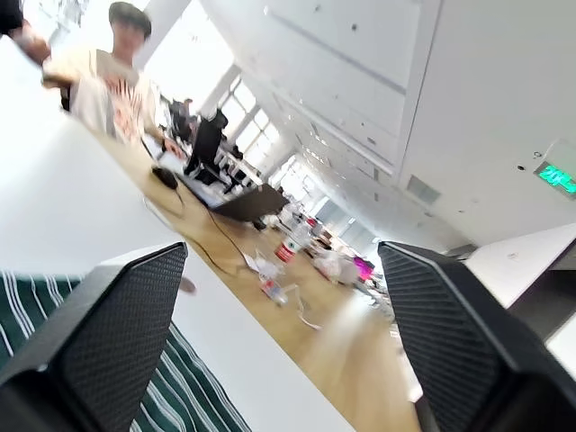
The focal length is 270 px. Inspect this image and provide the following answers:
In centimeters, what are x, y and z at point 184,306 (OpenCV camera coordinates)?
(-15.7, 11.4, 42.6)

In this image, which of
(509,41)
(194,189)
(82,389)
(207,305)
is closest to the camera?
(82,389)

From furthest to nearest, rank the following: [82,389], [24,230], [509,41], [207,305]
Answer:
[509,41] → [207,305] → [24,230] → [82,389]

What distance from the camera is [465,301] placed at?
0.060 metres

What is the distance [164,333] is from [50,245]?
36.6cm

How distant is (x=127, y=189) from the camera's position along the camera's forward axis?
2.140ft

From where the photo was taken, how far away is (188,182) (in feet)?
3.480

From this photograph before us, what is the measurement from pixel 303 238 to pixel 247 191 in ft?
0.855

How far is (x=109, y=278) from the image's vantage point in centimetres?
6.6

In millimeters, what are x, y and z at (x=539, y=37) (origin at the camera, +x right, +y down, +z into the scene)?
(1469, -1136, 1534)

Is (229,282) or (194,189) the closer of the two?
(229,282)

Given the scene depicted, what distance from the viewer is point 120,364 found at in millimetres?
66

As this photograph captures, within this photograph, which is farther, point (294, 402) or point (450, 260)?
point (294, 402)

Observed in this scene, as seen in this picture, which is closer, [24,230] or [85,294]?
[85,294]

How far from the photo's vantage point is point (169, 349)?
0.337 meters

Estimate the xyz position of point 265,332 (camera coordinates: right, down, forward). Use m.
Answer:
(-0.040, 0.192, 0.530)

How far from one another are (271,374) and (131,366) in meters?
0.408

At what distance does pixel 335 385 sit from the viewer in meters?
0.548

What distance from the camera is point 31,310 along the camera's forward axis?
0.839ft

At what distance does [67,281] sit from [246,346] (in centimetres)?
26.4

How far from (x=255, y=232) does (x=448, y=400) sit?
1.110 meters

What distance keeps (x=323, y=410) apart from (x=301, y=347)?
14.6 cm

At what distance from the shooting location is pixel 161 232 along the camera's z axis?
578 millimetres
